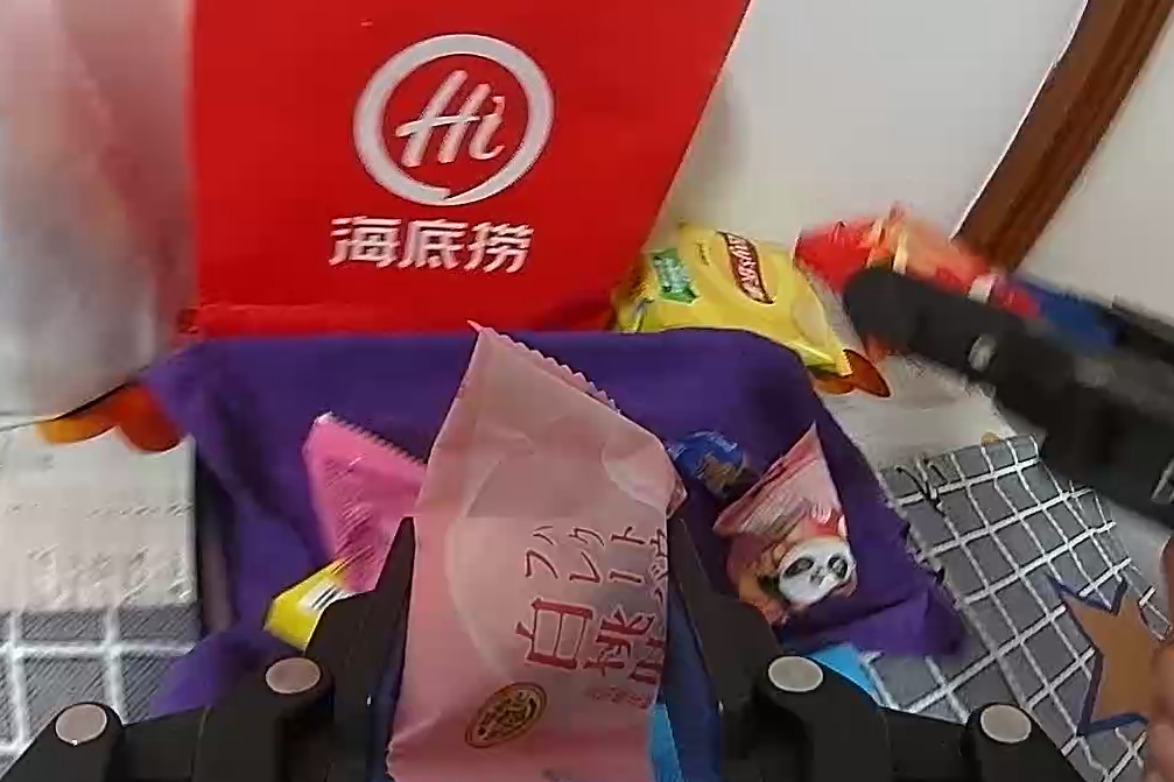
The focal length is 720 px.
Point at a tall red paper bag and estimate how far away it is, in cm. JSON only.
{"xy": [459, 108], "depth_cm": 29.1}
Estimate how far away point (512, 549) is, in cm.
9.6
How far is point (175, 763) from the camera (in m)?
0.064
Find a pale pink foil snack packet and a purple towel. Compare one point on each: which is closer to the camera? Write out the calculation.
Pale pink foil snack packet: at (541, 575), depth ≈ 9.4 cm
Purple towel: at (398, 380), depth ≈ 36.3 cm
Depths: 9.4 < 36.3
Answer: pale pink foil snack packet
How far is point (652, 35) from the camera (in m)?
0.283
